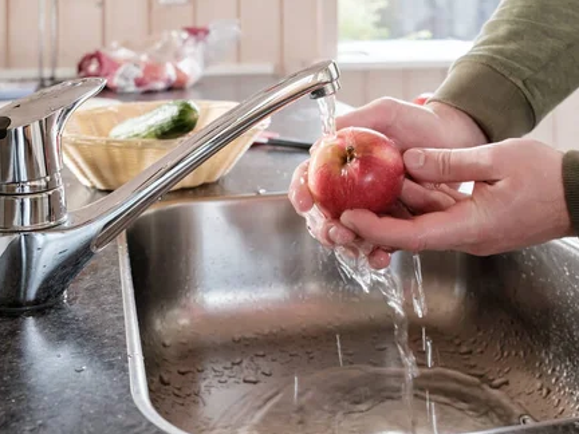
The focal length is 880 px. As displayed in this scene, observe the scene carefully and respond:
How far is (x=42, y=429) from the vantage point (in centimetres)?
53

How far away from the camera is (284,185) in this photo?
4.12 ft

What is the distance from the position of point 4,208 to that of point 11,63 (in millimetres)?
2047

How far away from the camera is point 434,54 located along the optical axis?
298cm

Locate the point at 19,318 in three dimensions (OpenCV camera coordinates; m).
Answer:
(-0.22, 0.08, 0.73)

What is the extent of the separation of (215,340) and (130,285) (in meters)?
0.29

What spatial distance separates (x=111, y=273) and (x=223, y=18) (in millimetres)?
1992

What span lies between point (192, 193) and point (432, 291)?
0.35 meters

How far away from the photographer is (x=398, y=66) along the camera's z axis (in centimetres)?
286

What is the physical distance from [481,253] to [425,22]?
245cm

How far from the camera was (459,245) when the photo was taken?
0.78 meters

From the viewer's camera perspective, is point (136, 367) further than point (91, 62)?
No

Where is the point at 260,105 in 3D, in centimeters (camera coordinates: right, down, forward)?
(-2, -10, 76)

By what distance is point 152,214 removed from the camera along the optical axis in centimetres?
112

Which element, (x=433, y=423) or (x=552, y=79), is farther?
(x=552, y=79)

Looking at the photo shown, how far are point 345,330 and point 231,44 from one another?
5.14ft

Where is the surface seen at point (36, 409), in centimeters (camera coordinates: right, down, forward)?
(-16, 12, 56)

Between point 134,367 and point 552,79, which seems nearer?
point 134,367

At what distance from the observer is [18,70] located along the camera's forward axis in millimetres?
2602

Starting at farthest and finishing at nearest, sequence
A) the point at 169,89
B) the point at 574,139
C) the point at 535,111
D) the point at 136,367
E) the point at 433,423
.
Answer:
the point at 574,139
the point at 169,89
the point at 535,111
the point at 433,423
the point at 136,367

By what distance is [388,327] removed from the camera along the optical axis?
1.12m

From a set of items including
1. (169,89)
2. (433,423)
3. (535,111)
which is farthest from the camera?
(169,89)

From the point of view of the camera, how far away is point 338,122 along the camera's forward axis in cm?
99
